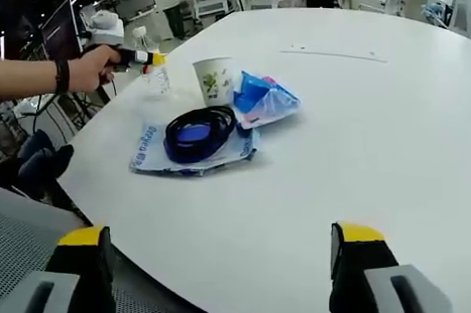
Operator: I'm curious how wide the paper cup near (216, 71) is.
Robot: 6.1 cm
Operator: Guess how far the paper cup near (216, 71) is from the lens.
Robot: 33.5 cm
